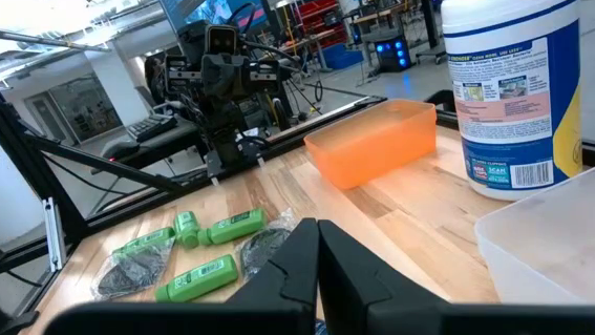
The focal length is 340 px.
(1) Tell me the distance between the camera and the point at <69, 59>. (Unit: m)
Solution: 4.3 meters.
(2) How far does the camera sit from the point at <215, 140> in m?
Solution: 0.7 meters.
(3) Please report the distance between the lens and the point at <22, 78>. (Unit: m)
Solution: 4.1 meters.
(4) Which sits closer to the camera, the point at <412, 9> or the point at <168, 161>, in this frame?
Solution: The point at <168, 161>.
(5) I'd like to know how much farther the point at <324, 58> is than the point at <203, 279> from where the camera is. (Unit: m)
Solution: 4.5 meters.
(6) Measure how far the point at <412, 9> and the point at <203, 279> are from each other. (Unit: m)
Solution: 4.9 meters.
